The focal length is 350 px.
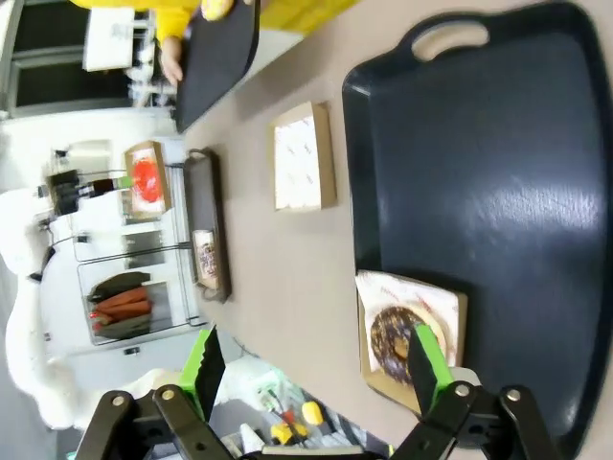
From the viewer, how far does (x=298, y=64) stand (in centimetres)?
49.6

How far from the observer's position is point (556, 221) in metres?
0.229

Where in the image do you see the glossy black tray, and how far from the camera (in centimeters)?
(497, 192), 27.1 centimeters

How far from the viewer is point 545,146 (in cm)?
22.7

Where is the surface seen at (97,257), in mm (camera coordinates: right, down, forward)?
(-2496, 234, 3605)

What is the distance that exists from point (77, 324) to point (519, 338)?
14.445ft

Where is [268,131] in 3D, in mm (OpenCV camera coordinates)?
(-63, -173, 548)

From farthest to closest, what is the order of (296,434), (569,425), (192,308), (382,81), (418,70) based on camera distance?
1. (192,308)
2. (296,434)
3. (382,81)
4. (418,70)
5. (569,425)

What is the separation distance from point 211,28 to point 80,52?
177.17 inches

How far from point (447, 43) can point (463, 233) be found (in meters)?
0.186

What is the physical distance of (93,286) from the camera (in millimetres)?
3561

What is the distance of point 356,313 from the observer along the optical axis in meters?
0.465

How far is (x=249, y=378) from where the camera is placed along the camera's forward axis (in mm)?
975

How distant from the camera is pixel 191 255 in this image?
104.1 centimetres

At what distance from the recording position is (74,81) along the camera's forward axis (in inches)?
135.32

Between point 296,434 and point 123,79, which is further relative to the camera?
point 123,79

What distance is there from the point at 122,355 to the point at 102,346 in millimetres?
276
